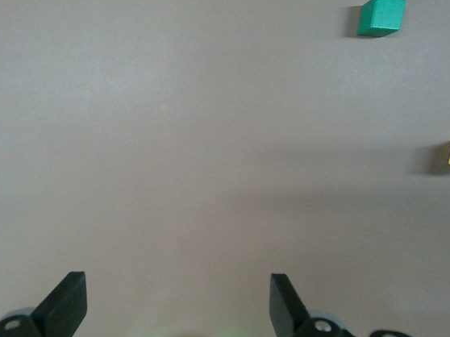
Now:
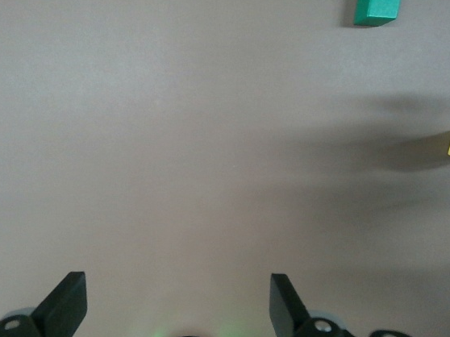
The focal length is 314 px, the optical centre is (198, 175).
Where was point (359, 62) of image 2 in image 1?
[362, 72]
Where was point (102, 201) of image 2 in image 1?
[105, 204]
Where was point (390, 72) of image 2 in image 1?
[392, 82]
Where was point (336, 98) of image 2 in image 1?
[339, 107]
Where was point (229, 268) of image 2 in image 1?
[230, 273]
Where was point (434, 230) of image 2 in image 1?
[434, 239]
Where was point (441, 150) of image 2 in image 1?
[442, 159]
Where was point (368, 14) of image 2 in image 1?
[372, 25]
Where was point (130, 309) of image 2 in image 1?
[130, 313]
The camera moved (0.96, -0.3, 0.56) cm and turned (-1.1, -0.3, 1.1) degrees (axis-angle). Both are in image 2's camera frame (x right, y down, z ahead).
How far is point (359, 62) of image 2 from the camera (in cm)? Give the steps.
Same point in image 1: (362, 72)
Lens distortion: small
Without the rotation = (362, 72) rotated by (1.1, 0.3, -1.1) degrees = (363, 62)
Disparity in x = 363 − 359 = 4 px, too small to triangulate
Depth ≈ 56.0 cm
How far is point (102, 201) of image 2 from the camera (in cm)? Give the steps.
Same point in image 1: (105, 204)
Lens distortion: small
Without the rotation = (105, 204) rotated by (1.1, 0.3, -1.1) degrees = (107, 200)
Disparity in x = 107 − 102 = 5 px, too small to triangulate
Depth ≈ 64.3 cm
